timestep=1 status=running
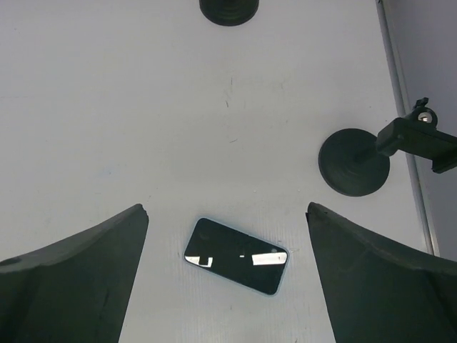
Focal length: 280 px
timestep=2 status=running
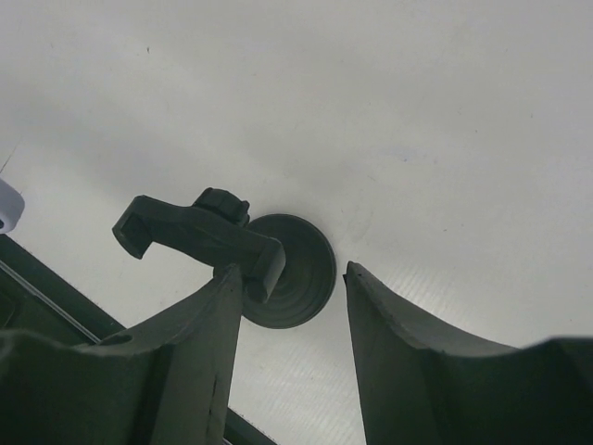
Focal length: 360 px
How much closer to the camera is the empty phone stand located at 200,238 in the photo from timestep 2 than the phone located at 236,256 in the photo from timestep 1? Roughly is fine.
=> 25 cm
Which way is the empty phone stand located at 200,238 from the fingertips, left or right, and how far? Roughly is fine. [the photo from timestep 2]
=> 4 cm to the left
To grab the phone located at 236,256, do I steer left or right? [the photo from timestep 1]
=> right
